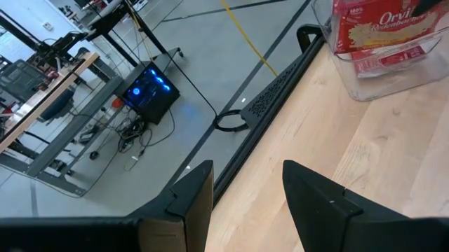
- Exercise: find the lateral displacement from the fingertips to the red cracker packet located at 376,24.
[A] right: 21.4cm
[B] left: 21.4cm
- A
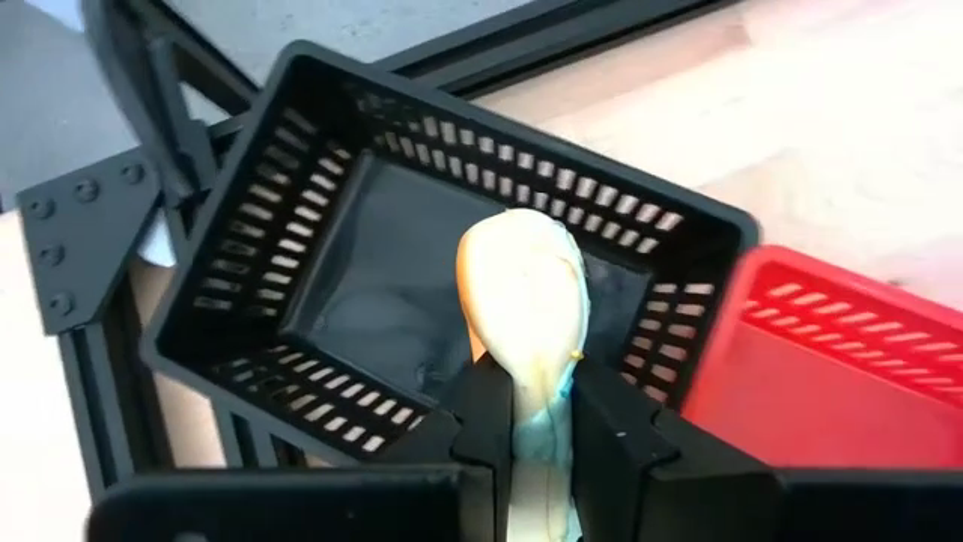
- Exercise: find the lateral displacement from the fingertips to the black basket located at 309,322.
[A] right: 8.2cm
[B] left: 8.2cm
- B
